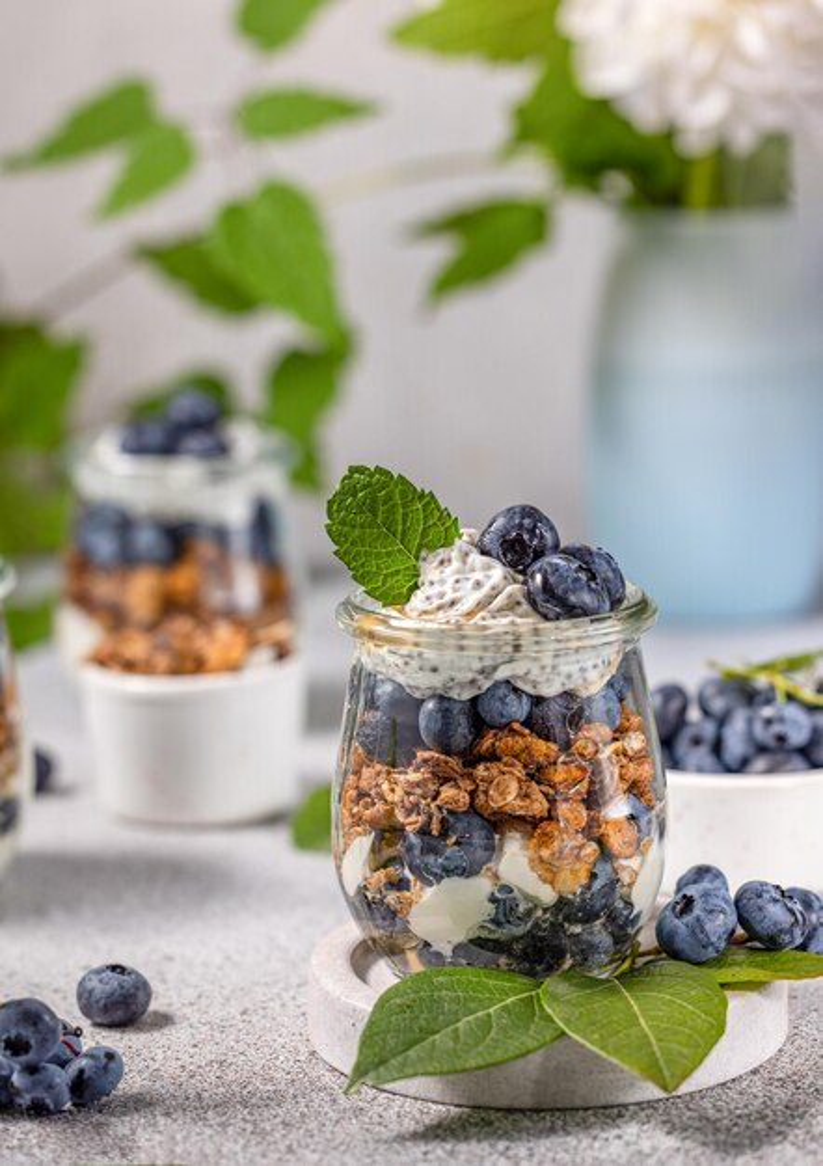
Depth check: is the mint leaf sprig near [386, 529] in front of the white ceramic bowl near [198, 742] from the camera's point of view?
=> Yes.
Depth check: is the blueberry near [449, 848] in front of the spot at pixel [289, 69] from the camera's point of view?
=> Yes.
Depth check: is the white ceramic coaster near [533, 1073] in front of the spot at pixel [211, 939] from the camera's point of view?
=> Yes.
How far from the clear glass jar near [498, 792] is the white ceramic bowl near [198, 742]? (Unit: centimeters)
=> 28.3 cm.
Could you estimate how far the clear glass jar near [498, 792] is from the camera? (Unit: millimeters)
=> 795 mm.
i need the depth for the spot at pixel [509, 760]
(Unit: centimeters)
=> 79.5 cm.
